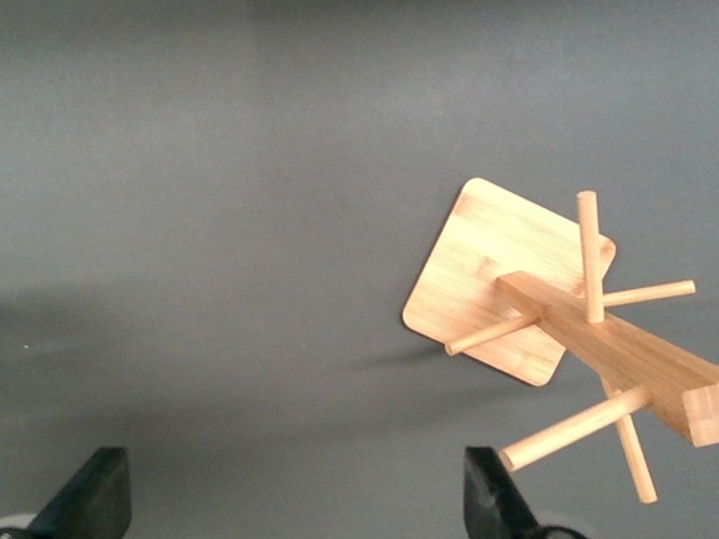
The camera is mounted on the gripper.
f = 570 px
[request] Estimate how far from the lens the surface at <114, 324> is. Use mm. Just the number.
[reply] 581
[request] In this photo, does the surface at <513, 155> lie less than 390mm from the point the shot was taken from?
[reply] no
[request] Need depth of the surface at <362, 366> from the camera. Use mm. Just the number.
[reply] 589
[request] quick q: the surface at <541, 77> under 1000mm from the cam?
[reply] yes
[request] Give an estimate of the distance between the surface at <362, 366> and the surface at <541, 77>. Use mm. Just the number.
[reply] 335
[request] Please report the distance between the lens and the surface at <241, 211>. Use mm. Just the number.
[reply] 572
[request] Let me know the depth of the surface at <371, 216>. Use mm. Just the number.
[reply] 574
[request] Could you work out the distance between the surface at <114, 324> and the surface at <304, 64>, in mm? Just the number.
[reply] 330
